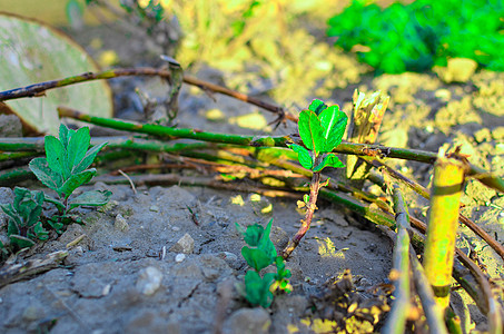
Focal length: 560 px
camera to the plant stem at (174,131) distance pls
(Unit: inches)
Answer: Approximately 18.6 inches.
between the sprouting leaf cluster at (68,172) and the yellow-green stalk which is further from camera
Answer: The sprouting leaf cluster is further.
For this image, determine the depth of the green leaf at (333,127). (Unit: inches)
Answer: I'd estimate 14.5 inches.
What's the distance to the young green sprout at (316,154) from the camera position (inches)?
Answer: Its depth is about 14.8 inches.
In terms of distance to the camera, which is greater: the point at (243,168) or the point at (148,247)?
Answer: The point at (243,168) is deeper.
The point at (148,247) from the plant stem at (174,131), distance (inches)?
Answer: My estimate is 4.7 inches.
